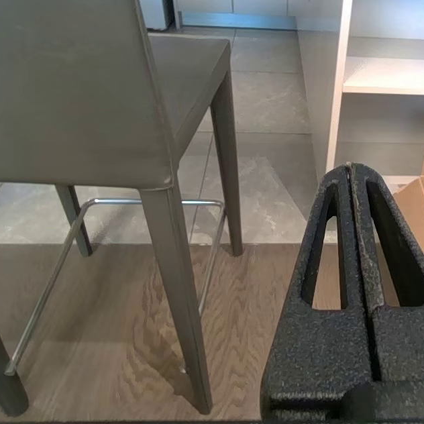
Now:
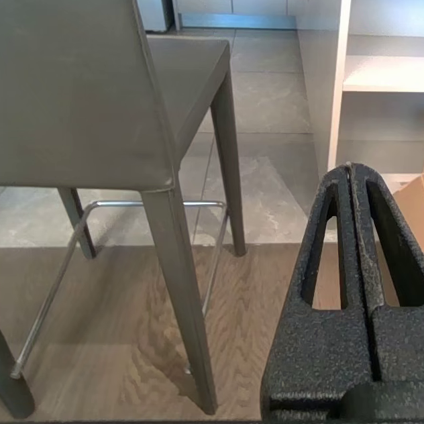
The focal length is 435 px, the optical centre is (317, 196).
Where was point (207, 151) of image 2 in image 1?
[205, 150]
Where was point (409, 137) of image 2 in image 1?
[408, 140]
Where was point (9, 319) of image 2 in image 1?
[4, 316]
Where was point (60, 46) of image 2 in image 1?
[61, 42]
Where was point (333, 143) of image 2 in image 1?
[331, 144]
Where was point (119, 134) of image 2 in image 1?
[118, 132]
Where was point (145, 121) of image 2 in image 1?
[145, 119]
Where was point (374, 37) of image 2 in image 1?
[373, 39]
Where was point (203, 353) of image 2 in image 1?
[199, 352]
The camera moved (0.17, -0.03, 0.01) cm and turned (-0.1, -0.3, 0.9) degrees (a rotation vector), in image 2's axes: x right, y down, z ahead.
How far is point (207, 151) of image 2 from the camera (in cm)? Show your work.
Same point in image 1: (205, 150)
Lens distortion: small
With the camera's turn undone = (205, 150) rotated by (0.1, 0.3, -0.9) degrees = (207, 151)
Parallax in x = 207 - 207 = 0 px, too small to triangulate
Estimated depth ≈ 152.6 cm
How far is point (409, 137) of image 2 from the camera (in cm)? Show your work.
Same point in image 1: (408, 140)
Lens distortion: small
With the camera's turn undone = (408, 140) rotated by (0.1, 0.3, -0.9) degrees = (410, 138)
Parallax in x = 410 - 409 = 1 px, too small to triangulate
Estimated depth ≈ 143.7 cm
